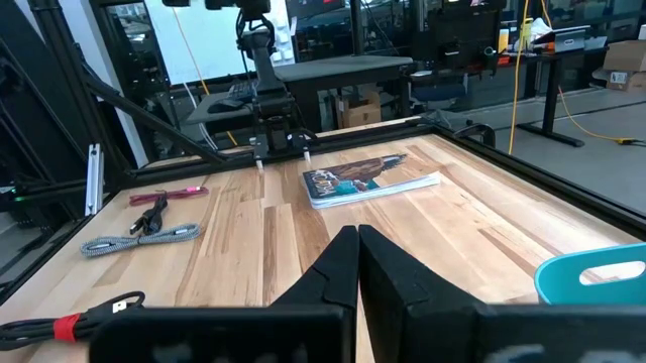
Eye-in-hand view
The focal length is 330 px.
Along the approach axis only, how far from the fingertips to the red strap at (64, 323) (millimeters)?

143

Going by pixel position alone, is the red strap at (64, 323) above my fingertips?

no

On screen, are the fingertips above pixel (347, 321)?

yes

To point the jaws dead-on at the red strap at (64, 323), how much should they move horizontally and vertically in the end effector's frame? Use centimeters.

left 26.1, down 17.7

